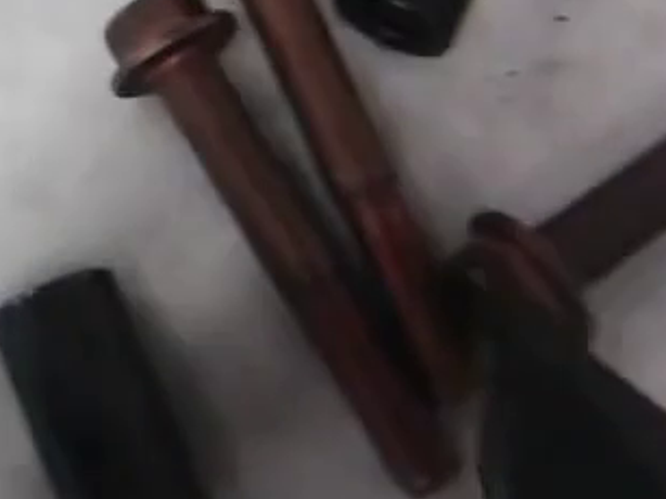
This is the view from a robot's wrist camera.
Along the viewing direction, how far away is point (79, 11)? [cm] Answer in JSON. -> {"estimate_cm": 15.6}
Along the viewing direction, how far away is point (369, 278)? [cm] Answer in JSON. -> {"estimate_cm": 14.5}
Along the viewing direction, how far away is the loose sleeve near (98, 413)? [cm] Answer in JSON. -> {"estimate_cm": 13.5}
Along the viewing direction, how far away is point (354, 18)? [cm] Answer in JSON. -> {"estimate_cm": 15.2}
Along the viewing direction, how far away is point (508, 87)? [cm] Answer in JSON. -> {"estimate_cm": 15.8}
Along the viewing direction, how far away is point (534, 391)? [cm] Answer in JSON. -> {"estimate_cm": 11.8}
